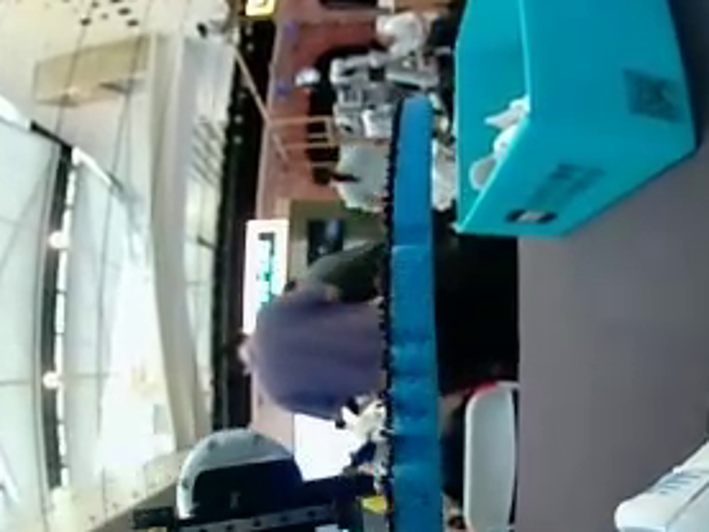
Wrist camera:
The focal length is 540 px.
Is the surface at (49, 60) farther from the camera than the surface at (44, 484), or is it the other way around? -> surface at (49, 60)
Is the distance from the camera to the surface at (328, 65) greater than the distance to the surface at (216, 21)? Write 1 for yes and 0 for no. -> 0
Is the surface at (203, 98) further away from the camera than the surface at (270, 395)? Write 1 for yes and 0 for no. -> 1
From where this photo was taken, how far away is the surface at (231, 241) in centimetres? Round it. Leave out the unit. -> 752
